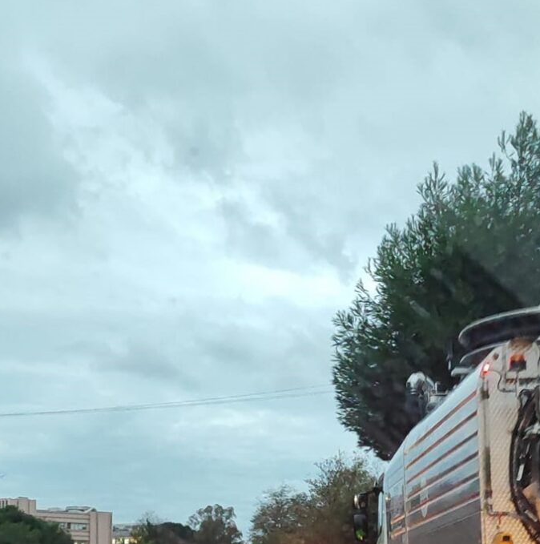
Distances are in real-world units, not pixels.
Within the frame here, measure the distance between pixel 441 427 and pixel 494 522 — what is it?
7.53 ft

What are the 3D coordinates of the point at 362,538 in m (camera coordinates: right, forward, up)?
(1.39, 18.37, -4.00)

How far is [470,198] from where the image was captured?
1666 cm

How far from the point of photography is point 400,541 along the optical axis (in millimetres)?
14923

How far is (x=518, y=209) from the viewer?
51.3 ft

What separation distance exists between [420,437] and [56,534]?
932 inches

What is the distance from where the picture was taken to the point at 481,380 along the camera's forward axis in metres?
10.2

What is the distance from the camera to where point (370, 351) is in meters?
28.0

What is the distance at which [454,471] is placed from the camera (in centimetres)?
1127

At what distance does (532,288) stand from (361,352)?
13408 millimetres

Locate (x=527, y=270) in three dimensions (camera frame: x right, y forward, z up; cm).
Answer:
(328, 1579, 2)

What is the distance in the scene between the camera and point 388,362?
26.9 m

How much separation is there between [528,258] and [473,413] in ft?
19.0

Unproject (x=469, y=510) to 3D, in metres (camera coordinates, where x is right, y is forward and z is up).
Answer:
(1.70, 10.45, -2.04)

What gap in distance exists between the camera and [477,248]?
17.6 metres

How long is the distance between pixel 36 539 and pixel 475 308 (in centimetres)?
1748

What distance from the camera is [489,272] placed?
1792 centimetres
